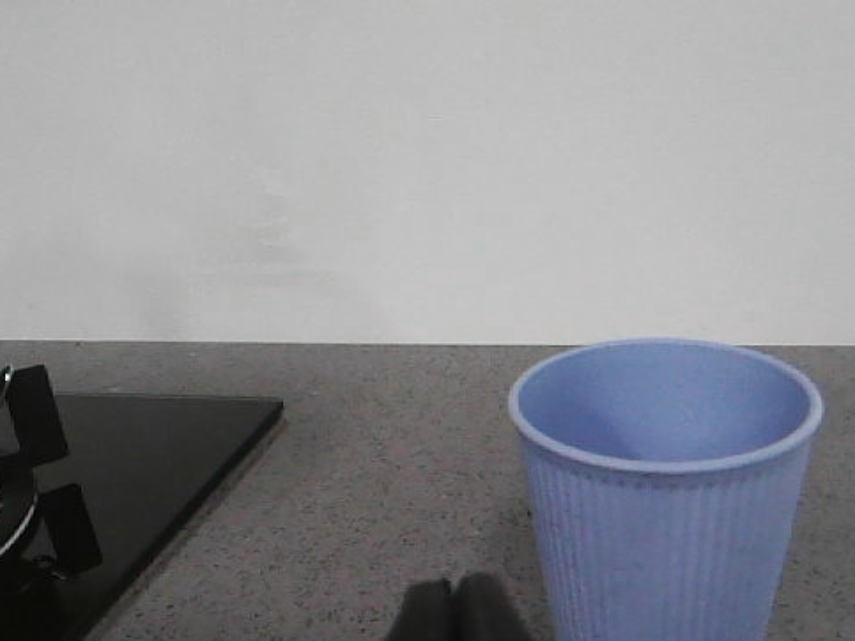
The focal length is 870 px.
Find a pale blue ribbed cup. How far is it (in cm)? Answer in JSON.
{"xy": [666, 447], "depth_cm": 28.1}
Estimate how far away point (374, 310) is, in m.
0.572
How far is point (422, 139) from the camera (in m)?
0.517
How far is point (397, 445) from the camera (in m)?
0.454
